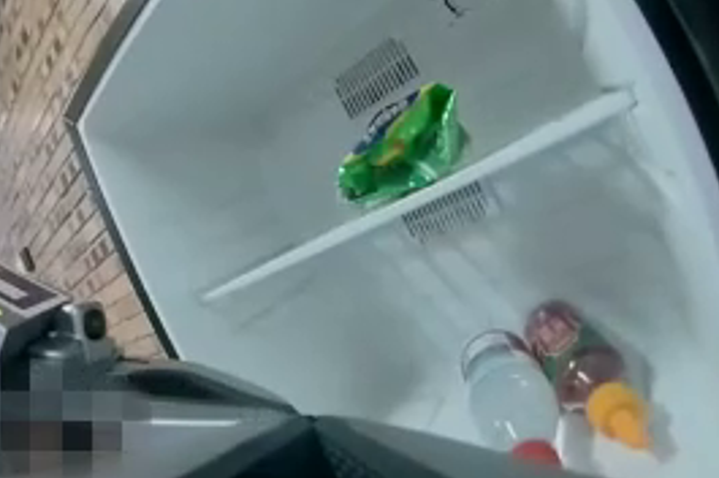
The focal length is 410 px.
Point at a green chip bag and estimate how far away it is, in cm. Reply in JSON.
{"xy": [416, 139], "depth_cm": 24.3}
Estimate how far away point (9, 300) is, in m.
0.147
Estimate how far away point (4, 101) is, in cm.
126.0
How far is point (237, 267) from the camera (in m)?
0.403
